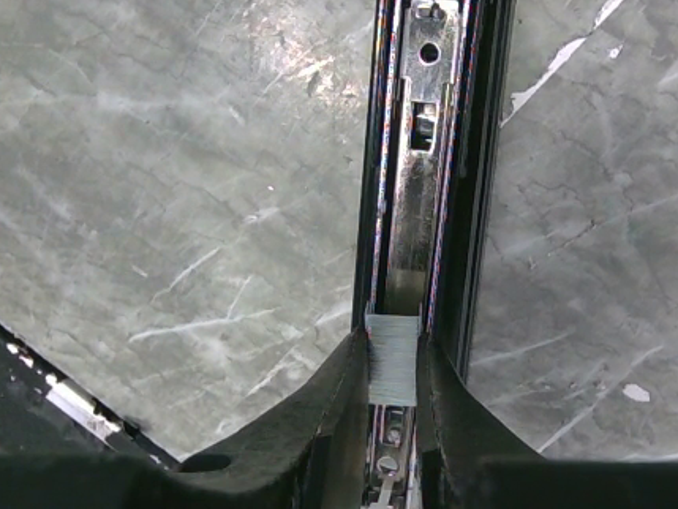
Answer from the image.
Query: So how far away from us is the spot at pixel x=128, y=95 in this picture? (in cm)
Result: around 18.3 centimeters
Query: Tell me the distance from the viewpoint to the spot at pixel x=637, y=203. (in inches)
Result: around 6.1 inches
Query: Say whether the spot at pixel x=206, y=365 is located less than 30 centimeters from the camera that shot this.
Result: yes
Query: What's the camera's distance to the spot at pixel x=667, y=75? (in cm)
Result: around 14.3 centimeters
